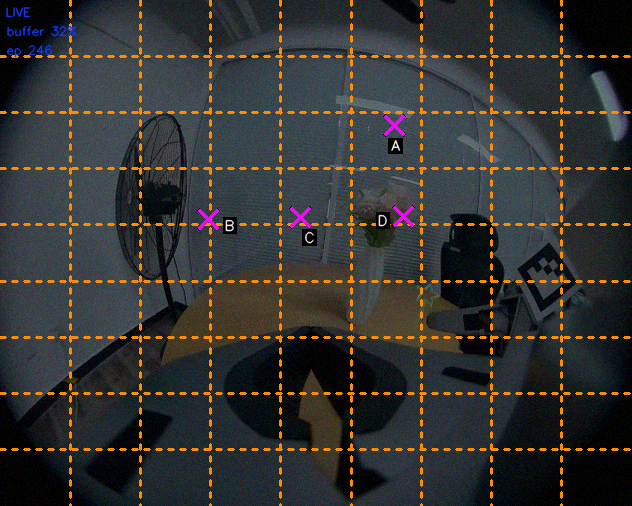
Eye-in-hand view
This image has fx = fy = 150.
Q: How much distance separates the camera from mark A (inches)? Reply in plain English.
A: Close to 28.7in.
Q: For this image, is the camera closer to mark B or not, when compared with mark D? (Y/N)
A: N
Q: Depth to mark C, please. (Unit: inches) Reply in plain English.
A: Maybe 36.2in.
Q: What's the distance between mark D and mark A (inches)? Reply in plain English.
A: Close to 37.4in.
